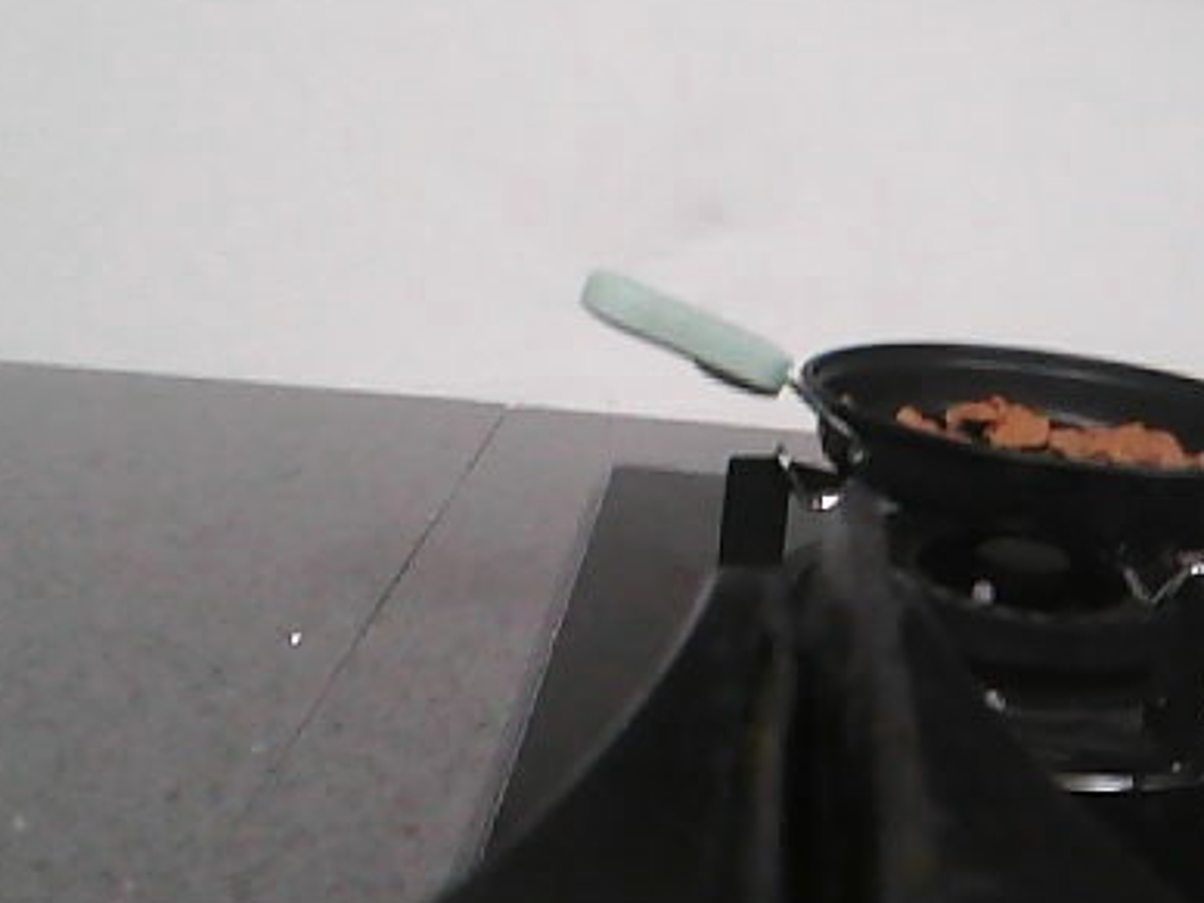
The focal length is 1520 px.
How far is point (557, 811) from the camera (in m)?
0.08
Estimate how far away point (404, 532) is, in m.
0.57
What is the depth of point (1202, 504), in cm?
41.1
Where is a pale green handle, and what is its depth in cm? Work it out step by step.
Pixel: (690, 327)
Opposite edges: (584, 281), (790, 384)
Apparent span = √((790 - 584)² + (384 - 281)²) = 230 px
Actual span ≈ 6.5 cm
Distance from the camera = focal length × actual span / apparent span = 1520 × 6.5 / 230 = 43.0 cm
